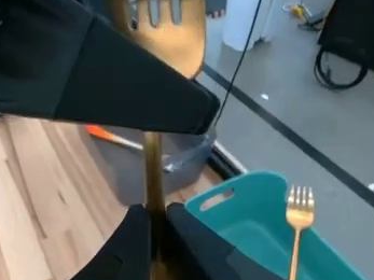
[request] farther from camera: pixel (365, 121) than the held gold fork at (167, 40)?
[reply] yep
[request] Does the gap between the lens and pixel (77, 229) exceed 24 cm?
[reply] yep
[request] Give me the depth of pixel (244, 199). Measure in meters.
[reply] It's about 0.414 m away.
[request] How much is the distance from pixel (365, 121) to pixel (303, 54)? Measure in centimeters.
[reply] I'd say 67.1 cm.
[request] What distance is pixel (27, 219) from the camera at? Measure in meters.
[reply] Approximately 0.408 m.
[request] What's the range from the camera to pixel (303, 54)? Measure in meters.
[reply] 2.449 m or so.
